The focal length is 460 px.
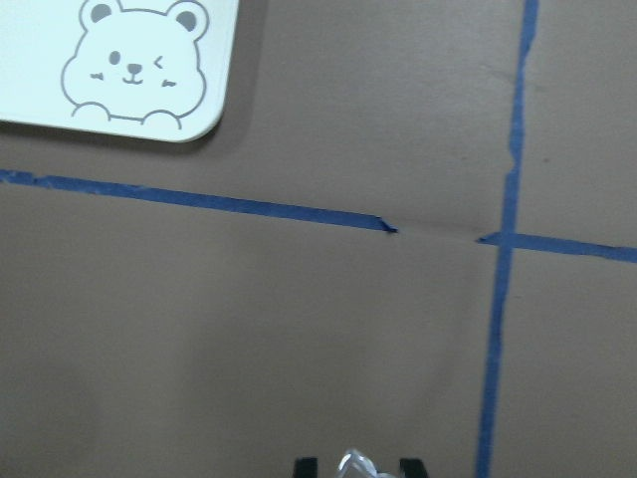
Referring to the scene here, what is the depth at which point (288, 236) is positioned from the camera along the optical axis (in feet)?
1.067

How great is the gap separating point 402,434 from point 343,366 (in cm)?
5.9

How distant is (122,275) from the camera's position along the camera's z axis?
0.334 metres

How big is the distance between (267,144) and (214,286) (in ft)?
0.354

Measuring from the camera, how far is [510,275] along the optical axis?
31.1 centimetres

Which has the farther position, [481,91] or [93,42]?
[93,42]

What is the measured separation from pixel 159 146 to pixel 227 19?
10.6 cm

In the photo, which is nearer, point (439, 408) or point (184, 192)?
point (439, 408)

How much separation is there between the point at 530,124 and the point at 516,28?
0.227 feet

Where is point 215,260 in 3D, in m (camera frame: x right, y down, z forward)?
(-0.074, 0.016, 0.329)

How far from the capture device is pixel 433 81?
0.323 meters

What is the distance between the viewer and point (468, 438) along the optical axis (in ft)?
1.006

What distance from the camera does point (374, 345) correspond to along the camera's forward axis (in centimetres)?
31.6

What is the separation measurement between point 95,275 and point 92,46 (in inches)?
6.78

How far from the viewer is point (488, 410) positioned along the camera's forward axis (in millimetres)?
307

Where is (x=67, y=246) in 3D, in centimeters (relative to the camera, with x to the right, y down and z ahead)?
(-18.6, 0.7, 33.9)

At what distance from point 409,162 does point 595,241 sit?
0.134 meters

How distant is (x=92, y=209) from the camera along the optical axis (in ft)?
1.113

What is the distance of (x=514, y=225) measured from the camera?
31.2 cm

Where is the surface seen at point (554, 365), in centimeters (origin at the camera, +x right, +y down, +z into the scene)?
(15.6, 8.5, 30.5)

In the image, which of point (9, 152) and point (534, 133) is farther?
point (9, 152)
